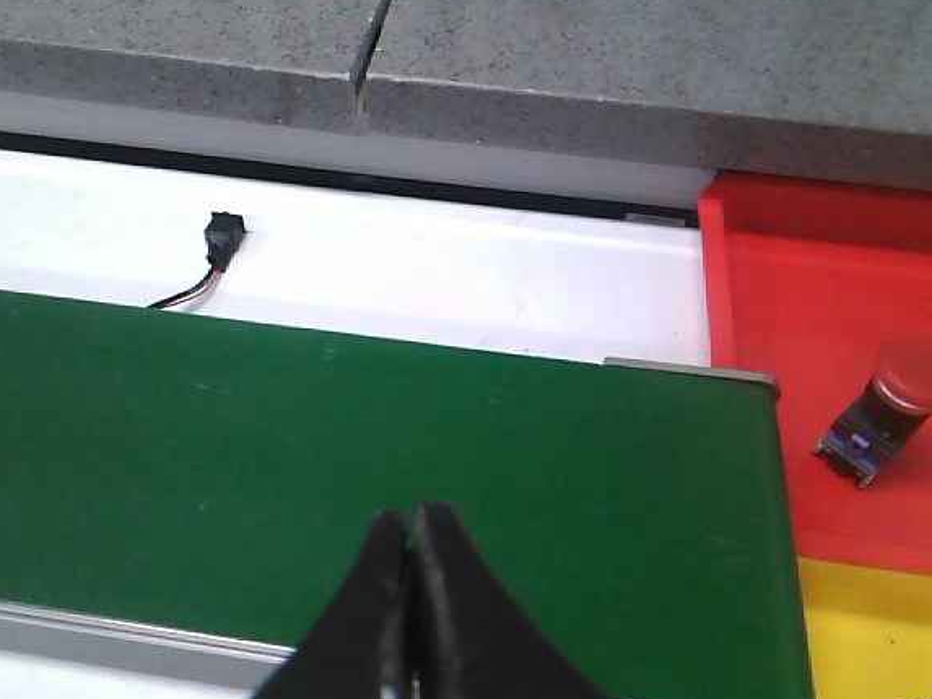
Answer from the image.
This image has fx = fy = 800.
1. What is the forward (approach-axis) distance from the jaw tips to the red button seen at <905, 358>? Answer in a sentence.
Along where the gripper points, the separation between its tips and the red button seen at <905, 358> is 9.5 in.
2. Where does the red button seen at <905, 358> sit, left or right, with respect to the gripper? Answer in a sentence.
Relative to the gripper, the red button seen at <905, 358> is on the right.
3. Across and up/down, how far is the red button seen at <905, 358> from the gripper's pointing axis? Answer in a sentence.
In the end effector's frame, pointing the fingers straight at the red button seen at <905, 358> calls for a shift of 8.6 in right and 2.3 in down.
